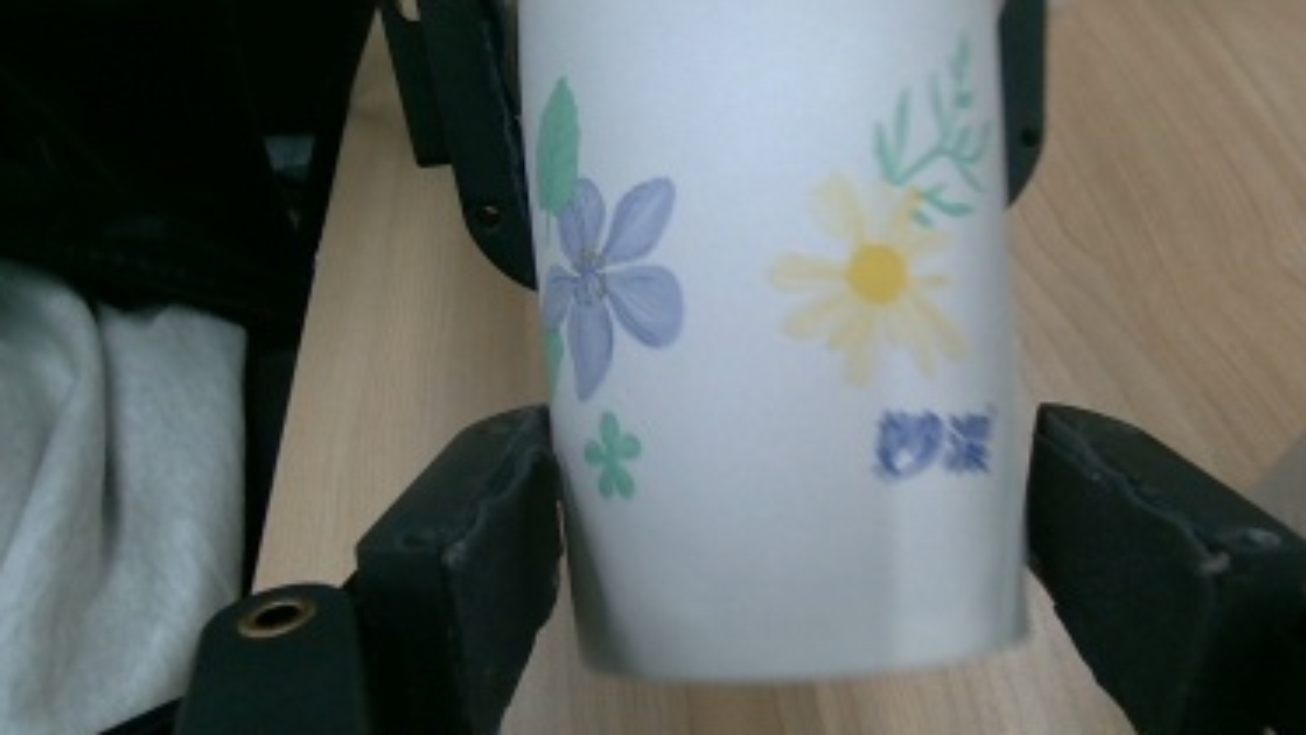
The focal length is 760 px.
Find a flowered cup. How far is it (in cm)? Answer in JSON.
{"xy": [765, 145], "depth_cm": 6.4}
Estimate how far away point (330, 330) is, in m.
0.260
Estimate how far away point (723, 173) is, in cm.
6.4
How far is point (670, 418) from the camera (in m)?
0.067
